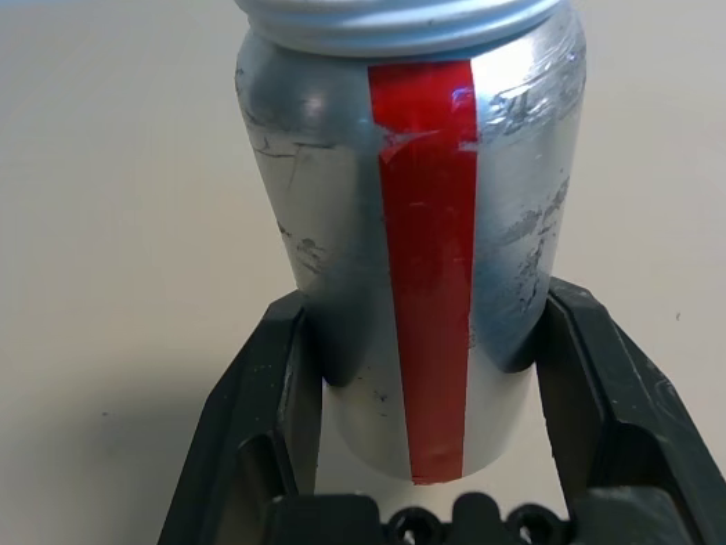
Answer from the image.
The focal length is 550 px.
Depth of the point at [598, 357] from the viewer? 0.085 m.
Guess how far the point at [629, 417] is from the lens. 0.074 m.
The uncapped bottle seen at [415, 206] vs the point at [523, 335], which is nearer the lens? The uncapped bottle seen at [415, 206].
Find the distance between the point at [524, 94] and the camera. 0.068 m.
